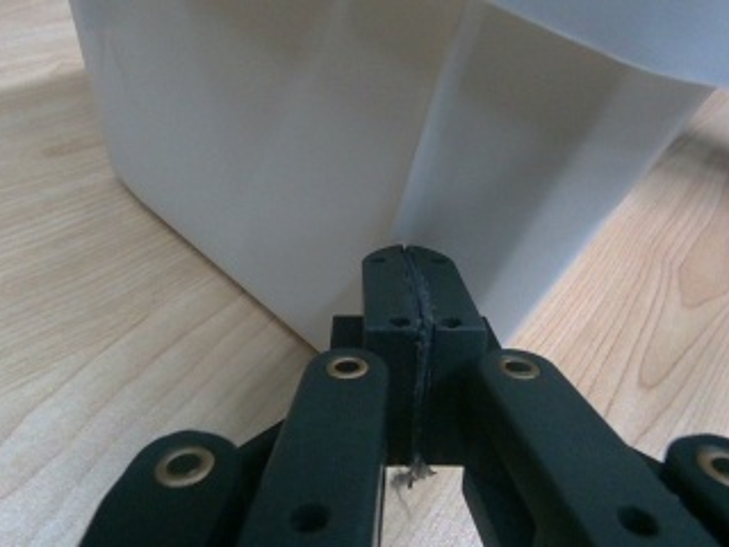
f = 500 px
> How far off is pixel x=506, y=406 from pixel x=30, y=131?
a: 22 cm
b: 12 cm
a
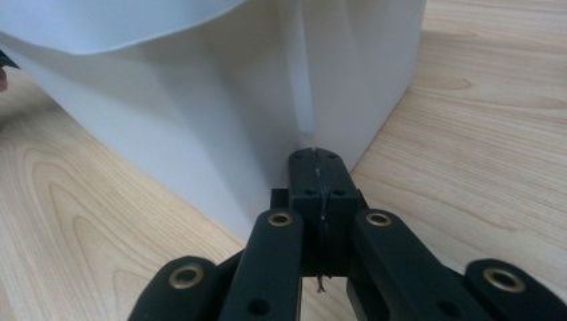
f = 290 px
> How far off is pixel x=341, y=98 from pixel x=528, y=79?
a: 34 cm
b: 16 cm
b
